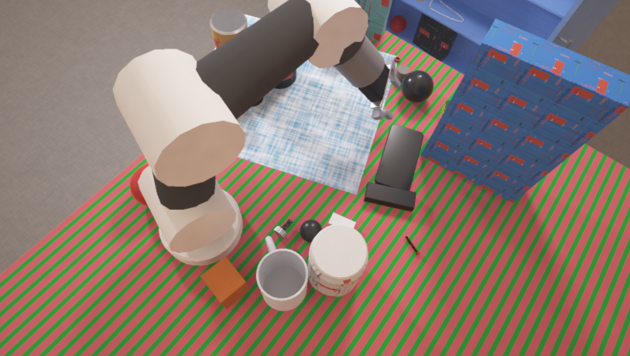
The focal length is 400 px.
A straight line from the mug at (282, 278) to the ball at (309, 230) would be 9.3 cm long.
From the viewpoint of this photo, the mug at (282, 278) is 67.0 cm away.
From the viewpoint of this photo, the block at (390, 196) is 72.9 cm away.
